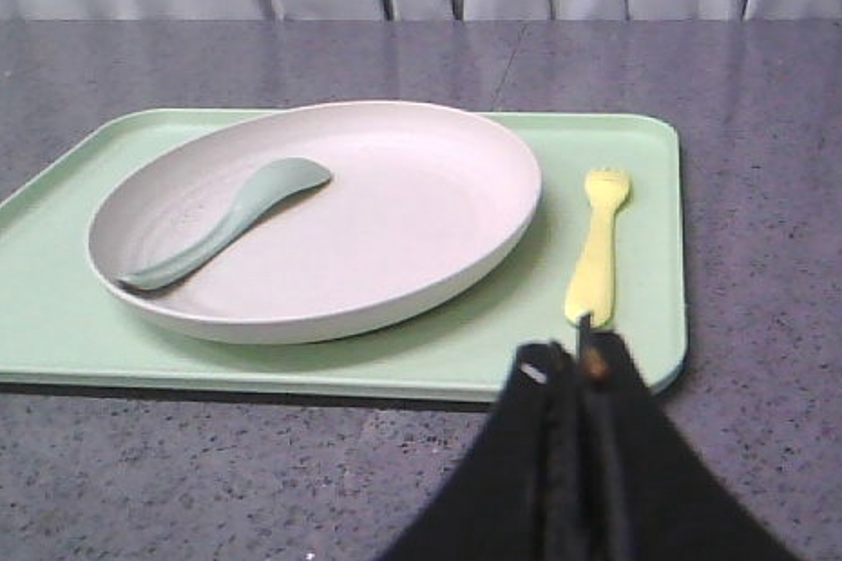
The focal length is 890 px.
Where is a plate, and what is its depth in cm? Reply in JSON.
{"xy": [430, 198], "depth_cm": 50.7}
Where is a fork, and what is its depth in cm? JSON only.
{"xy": [607, 185], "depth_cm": 50.2}
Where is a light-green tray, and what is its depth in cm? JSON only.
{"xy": [57, 328], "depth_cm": 41.0}
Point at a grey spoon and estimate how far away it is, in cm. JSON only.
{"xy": [285, 176], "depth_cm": 50.0}
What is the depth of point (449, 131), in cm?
54.0
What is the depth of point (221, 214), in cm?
49.4
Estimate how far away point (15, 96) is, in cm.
66.5
